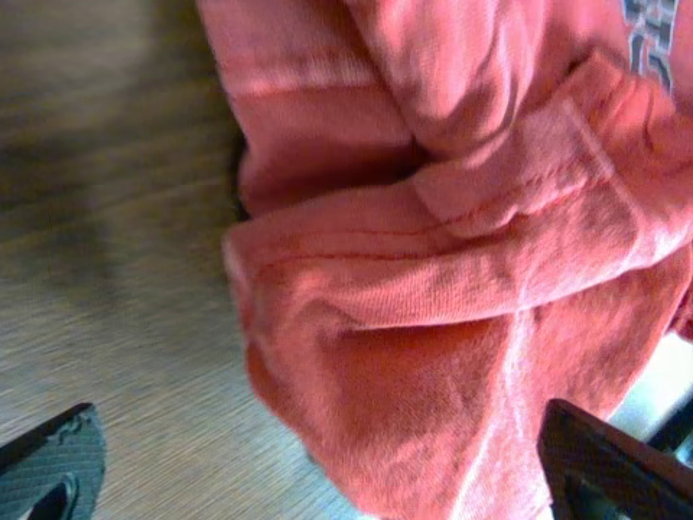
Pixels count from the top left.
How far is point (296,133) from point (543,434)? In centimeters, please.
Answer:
approximately 8.6 centimetres
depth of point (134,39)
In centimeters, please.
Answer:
approximately 9.4 centimetres
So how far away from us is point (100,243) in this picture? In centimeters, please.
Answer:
approximately 10.5 centimetres
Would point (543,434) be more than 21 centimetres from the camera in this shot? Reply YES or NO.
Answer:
NO
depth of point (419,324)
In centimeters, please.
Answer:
approximately 11.2 centimetres
